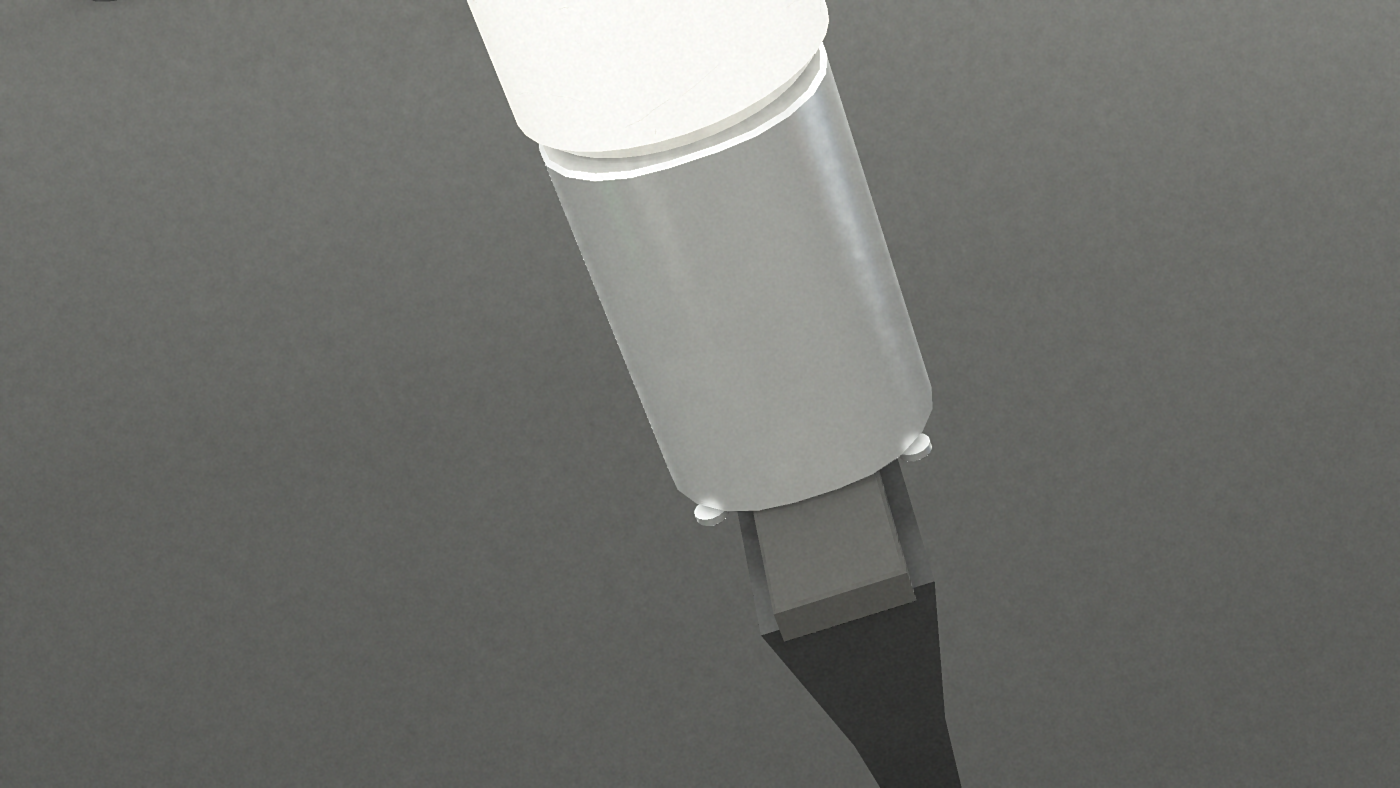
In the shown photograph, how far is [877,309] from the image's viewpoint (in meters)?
0.312

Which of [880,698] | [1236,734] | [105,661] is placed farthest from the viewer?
[105,661]

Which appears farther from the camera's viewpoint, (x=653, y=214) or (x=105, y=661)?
(x=105, y=661)

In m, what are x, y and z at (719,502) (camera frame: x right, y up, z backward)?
(0.003, -0.015, -0.324)

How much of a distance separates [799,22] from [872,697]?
10.1cm

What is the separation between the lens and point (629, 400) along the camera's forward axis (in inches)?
44.75

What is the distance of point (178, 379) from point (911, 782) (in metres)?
0.876

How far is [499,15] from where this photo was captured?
0.940 feet

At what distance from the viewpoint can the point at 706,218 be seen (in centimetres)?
29.5

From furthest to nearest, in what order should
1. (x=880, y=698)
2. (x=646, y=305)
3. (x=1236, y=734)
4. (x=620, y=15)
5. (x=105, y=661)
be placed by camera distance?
(x=105, y=661) > (x=1236, y=734) > (x=880, y=698) > (x=646, y=305) > (x=620, y=15)

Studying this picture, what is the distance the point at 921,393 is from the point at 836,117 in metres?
0.046

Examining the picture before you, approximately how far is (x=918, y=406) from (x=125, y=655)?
2.100ft

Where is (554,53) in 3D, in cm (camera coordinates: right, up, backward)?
(-1.8, 4.3, -28.5)

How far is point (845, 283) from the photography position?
30.6cm

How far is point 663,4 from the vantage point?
0.915 feet

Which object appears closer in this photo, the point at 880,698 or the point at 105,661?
the point at 880,698

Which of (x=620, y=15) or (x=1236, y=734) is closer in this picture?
(x=620, y=15)

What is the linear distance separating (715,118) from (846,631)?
75 millimetres

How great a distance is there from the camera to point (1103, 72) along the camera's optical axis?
1727mm

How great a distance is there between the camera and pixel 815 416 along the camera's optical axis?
0.313 meters

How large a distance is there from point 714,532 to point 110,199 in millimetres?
640

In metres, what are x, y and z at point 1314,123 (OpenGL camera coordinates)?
(0.429, 0.189, -1.585)

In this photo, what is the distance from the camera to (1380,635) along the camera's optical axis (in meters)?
0.897
